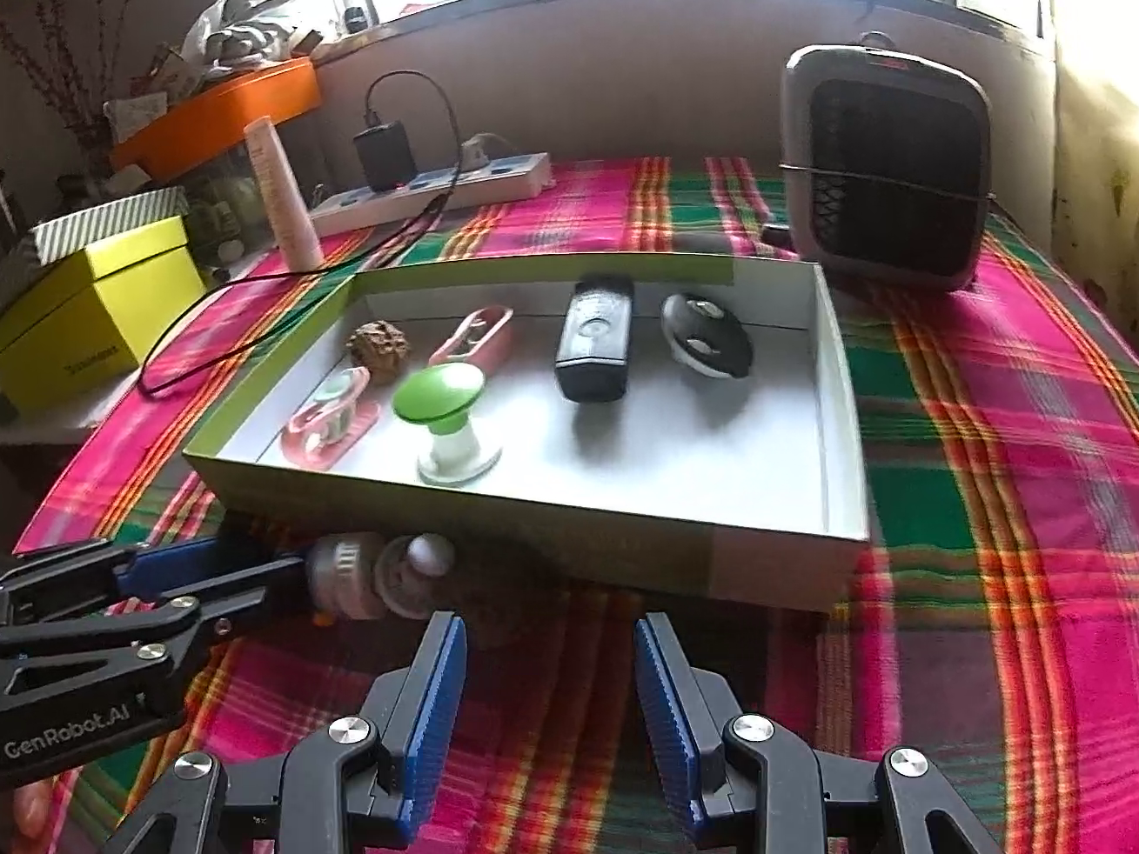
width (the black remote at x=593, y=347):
2.7 centimeters
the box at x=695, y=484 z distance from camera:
17.3 centimeters
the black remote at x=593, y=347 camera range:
19.6 centimeters
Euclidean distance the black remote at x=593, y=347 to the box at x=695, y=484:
6.5 centimeters
